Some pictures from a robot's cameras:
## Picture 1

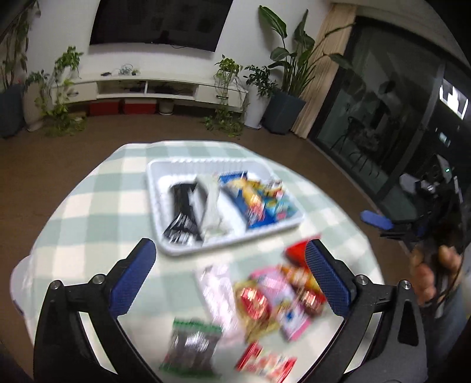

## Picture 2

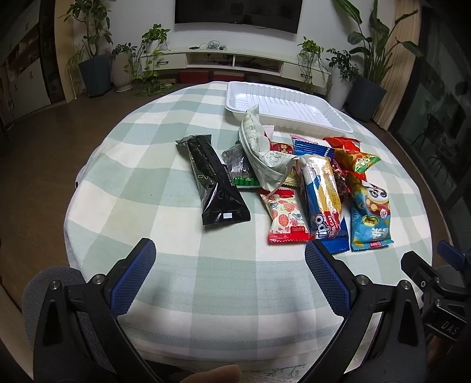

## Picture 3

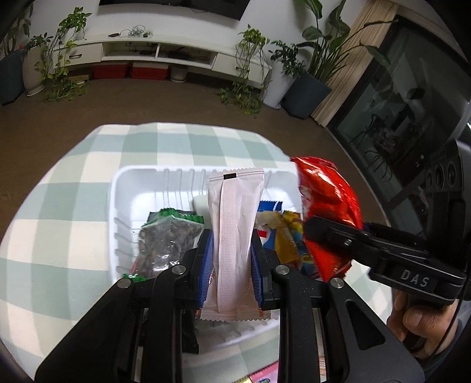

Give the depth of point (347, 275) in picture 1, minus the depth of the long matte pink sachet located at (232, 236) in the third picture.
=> -4.6 centimetres.
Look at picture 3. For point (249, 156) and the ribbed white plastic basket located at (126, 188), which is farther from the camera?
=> Point (249, 156).
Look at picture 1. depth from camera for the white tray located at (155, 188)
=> 30.1 centimetres.
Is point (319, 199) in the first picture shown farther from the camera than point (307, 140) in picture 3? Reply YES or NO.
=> NO.
